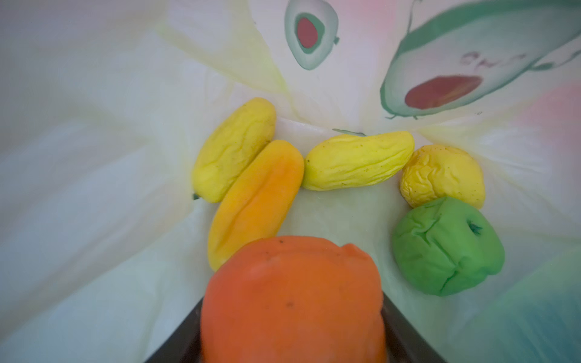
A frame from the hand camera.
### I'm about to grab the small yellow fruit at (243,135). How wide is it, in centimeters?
roughly 4.1 cm

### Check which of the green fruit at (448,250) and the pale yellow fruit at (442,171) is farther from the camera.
the pale yellow fruit

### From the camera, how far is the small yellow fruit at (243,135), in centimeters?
roughly 18.0 cm

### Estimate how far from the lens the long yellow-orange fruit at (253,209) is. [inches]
roughly 6.1 in

